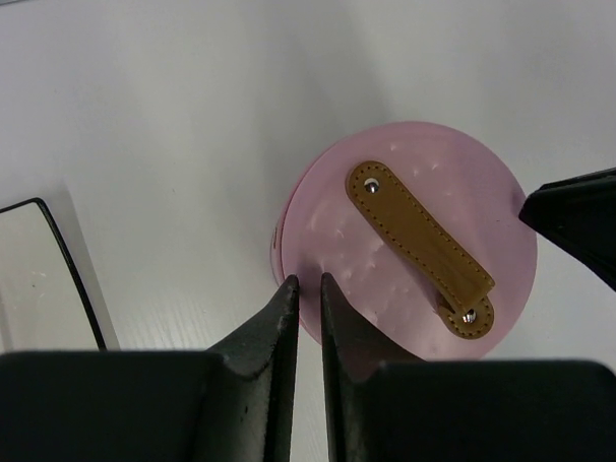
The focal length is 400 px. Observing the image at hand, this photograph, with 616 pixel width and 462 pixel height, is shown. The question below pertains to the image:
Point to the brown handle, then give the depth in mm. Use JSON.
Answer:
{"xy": [419, 247], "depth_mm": 145}

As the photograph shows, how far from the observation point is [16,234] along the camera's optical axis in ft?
0.871

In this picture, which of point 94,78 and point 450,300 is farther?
point 94,78

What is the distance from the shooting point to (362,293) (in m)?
0.148

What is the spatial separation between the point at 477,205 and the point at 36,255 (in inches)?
10.88

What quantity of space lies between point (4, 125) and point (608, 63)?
505 mm

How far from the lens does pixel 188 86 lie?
306 millimetres

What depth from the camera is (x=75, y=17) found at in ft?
0.977

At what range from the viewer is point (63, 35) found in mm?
296

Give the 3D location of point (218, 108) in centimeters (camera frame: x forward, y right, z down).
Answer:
(30.8, -6.9, -9.5)

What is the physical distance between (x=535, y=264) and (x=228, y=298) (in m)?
0.209

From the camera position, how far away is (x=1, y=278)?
0.876 feet

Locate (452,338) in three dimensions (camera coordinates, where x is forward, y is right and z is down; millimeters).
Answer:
(147, 54, 40)

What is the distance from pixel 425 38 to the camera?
0.336 m

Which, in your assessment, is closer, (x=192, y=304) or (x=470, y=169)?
(x=470, y=169)

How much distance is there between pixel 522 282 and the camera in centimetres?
15.6

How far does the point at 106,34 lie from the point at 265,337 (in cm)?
30.9

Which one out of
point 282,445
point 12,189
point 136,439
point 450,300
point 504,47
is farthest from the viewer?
point 504,47
